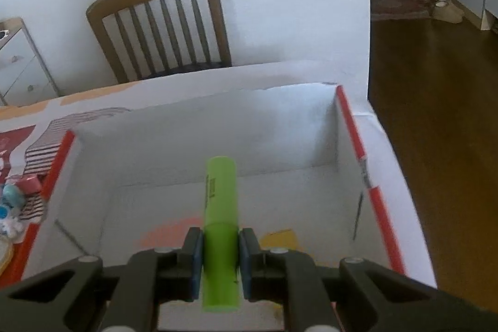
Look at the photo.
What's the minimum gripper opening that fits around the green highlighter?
About 1.3cm across.
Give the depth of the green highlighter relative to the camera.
Estimated at 13.4cm.
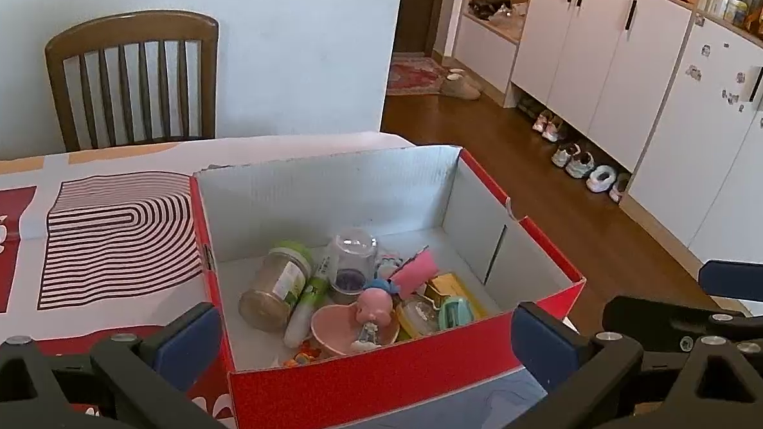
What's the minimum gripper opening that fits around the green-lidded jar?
About 4.1cm across.
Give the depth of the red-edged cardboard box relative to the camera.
Estimated at 51.1cm.
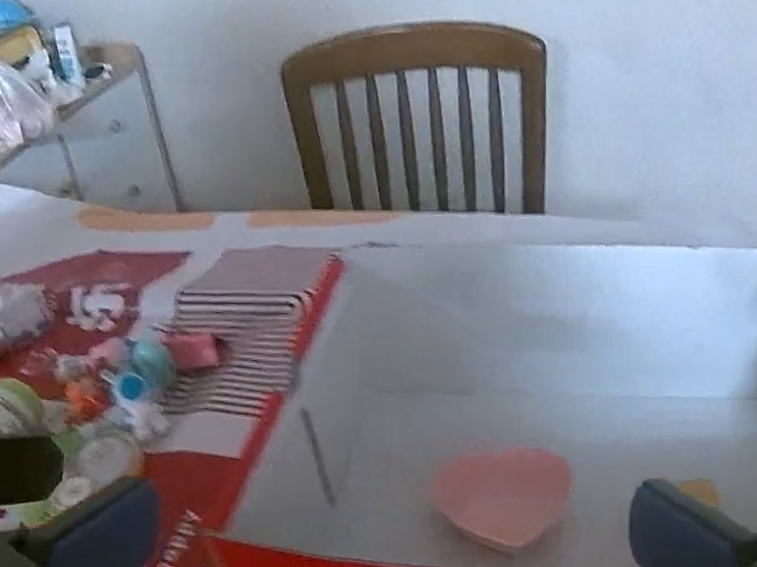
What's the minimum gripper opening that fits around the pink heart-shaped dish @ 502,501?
About 6.9cm across.
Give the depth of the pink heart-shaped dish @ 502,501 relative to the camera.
Estimated at 36.5cm.
